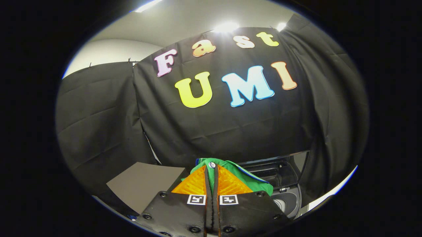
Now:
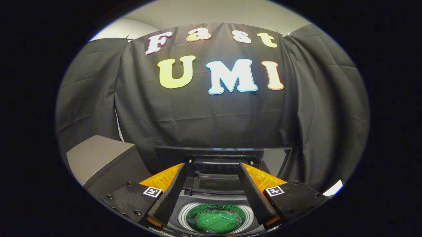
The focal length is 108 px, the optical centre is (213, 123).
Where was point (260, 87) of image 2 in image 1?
[276, 91]
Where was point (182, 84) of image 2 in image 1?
[204, 102]
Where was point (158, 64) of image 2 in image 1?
[175, 86]
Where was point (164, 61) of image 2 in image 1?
[180, 81]
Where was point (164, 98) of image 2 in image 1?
[191, 118]
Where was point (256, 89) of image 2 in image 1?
[273, 94]
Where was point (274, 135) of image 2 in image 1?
[298, 132]
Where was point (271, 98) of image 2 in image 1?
[288, 98]
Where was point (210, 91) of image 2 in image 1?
[232, 104]
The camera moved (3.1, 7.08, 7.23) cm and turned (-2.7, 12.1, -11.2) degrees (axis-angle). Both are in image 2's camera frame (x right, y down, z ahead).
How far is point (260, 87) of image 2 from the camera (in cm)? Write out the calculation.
Same point in image 1: (276, 91)
Lens distortion: too large to triangulate
Estimated depth: about 72.3 cm
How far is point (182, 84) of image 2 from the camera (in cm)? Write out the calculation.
Same point in image 1: (204, 102)
Lens distortion: too large to triangulate
Estimated depth: about 74.7 cm
